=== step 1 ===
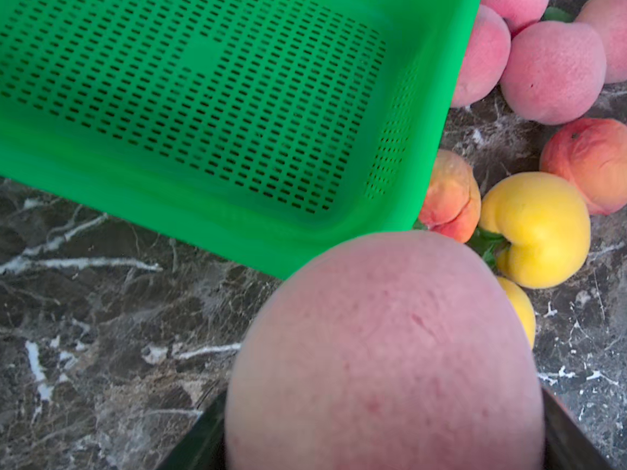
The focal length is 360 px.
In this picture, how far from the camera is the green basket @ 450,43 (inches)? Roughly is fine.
8 in or so.
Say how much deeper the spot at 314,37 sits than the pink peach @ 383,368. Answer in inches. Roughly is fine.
9 in more distance.
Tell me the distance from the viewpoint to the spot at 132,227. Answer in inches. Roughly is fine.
The spot at 132,227 sits about 12 in away.
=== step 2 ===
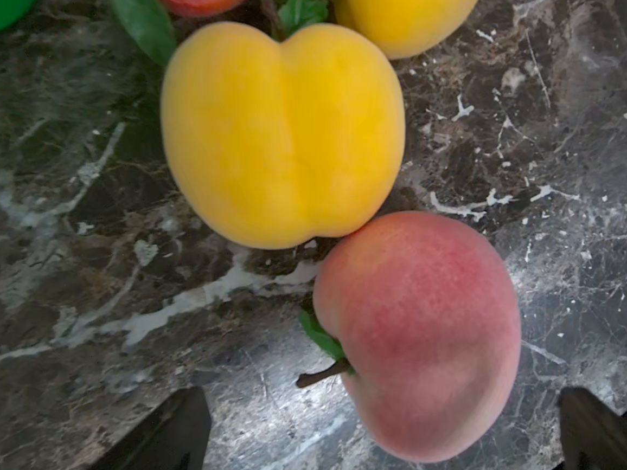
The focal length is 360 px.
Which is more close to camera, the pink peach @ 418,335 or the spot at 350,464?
The pink peach @ 418,335, it seems.
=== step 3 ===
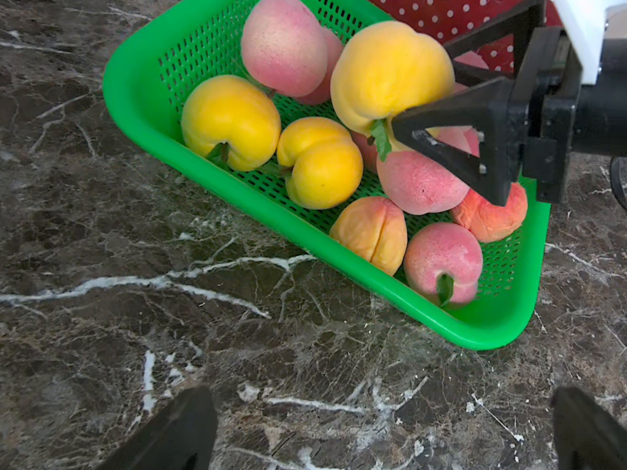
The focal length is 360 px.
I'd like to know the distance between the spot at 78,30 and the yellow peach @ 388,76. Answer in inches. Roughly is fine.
It's about 14 in.
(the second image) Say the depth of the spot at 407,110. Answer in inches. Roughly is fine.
About 7 in from the camera.
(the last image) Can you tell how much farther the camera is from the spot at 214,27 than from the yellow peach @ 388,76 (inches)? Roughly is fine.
5 in.
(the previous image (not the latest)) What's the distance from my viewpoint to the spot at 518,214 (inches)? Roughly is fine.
About 7 in from the camera.
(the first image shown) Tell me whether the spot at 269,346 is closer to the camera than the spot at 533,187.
Yes.
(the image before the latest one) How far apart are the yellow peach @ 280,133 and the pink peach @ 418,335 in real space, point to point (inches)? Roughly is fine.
approx 3 in
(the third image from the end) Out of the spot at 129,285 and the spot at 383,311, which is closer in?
Pretty sure it's the spot at 383,311.
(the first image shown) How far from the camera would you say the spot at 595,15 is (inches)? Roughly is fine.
Roughly 10 in from the viewpoint.
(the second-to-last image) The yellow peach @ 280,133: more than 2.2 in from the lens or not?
Yes.
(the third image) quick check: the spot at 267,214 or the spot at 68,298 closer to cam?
The spot at 267,214 is closest.
